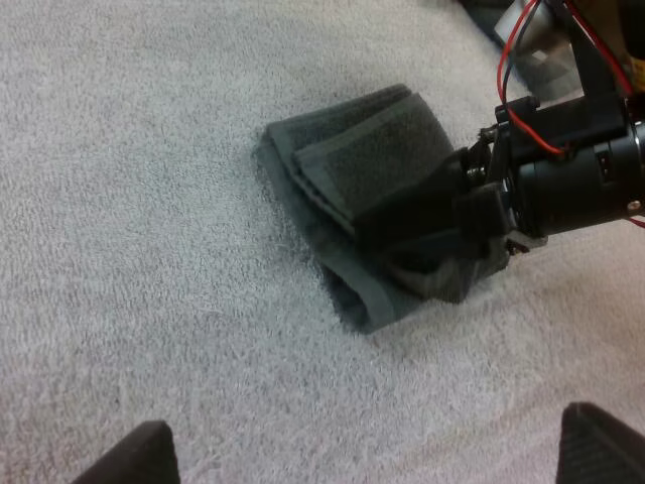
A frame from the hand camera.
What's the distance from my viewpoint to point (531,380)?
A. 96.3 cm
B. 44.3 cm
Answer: B. 44.3 cm
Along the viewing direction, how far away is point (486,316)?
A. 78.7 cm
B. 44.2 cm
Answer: B. 44.2 cm
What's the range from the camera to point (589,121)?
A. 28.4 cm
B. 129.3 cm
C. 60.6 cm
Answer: A. 28.4 cm
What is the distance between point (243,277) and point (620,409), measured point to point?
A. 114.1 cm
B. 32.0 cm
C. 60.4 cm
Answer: B. 32.0 cm
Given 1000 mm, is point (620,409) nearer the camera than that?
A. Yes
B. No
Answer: A. Yes
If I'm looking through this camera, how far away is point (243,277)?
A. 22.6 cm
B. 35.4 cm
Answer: B. 35.4 cm
